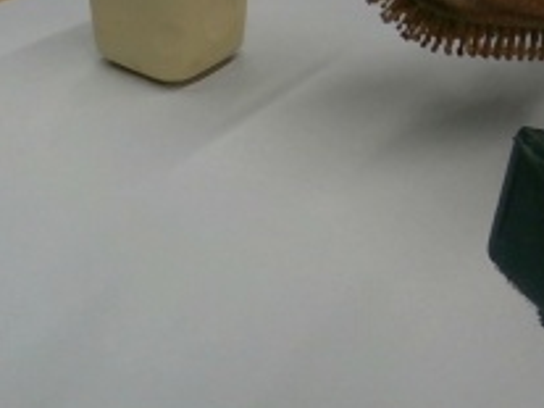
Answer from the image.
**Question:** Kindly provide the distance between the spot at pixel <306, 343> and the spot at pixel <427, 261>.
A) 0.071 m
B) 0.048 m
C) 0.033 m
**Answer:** A

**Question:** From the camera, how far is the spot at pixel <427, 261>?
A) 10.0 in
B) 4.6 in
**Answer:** A

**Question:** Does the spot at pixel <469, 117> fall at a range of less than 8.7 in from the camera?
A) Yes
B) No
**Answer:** B

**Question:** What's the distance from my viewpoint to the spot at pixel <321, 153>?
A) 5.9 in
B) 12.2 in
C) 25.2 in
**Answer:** B

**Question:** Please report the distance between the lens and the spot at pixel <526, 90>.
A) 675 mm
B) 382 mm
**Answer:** B

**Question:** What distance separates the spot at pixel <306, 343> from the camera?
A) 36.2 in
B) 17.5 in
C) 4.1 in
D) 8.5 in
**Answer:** D

